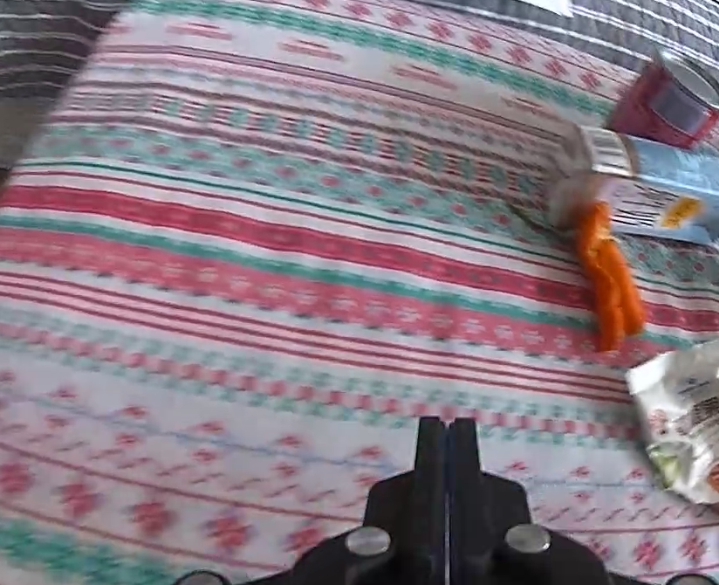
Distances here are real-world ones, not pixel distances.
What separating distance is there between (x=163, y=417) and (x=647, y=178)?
24.0 centimetres

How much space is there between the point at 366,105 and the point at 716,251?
23.3 centimetres

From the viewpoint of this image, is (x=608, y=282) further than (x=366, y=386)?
Yes

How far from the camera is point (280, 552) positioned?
16.8 cm

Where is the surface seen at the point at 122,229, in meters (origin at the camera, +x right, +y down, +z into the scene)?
(-0.106, -0.028, 0.220)

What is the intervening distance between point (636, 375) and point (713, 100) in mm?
157

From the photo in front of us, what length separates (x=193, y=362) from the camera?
19.8 cm

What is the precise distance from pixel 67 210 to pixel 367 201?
0.471ft

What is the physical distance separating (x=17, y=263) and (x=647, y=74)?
0.327 metres

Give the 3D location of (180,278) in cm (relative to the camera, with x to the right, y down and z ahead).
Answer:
(-7.5, -0.6, 21.4)

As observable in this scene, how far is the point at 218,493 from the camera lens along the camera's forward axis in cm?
17.5

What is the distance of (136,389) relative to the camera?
0.617 feet

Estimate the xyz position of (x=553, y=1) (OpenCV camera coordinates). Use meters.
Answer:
(0.131, -0.212, 0.327)

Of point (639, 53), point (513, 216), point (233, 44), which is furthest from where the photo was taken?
point (639, 53)

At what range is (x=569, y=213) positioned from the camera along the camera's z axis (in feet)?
0.839

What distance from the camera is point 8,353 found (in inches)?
7.23

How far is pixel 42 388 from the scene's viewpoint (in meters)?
0.179

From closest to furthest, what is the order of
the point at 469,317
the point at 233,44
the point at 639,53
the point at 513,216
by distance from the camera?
1. the point at 469,317
2. the point at 513,216
3. the point at 233,44
4. the point at 639,53

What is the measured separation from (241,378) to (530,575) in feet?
0.482

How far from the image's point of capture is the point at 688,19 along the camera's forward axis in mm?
356

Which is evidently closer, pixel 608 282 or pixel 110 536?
pixel 110 536

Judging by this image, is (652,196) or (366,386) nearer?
(366,386)

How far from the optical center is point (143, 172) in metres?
0.237
